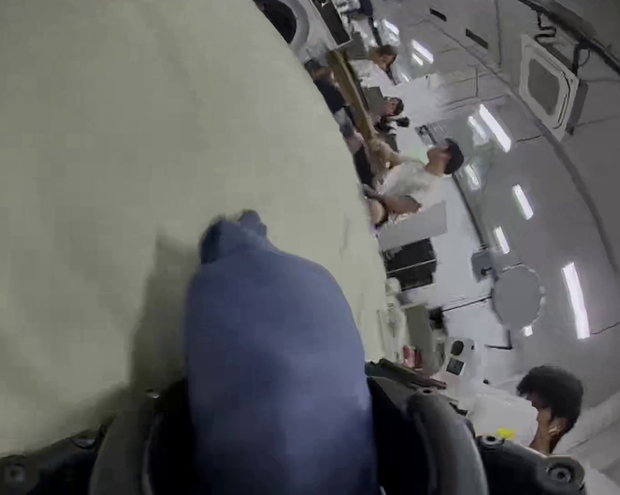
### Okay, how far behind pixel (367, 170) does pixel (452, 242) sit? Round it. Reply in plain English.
390cm.

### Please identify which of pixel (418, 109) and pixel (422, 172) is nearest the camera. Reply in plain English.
Pixel (422, 172) is in front.

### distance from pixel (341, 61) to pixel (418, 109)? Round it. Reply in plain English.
~594cm

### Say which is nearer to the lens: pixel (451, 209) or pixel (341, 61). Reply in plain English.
Should be pixel (341, 61).

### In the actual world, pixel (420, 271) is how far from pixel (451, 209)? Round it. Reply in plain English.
Roughly 170cm in a straight line.

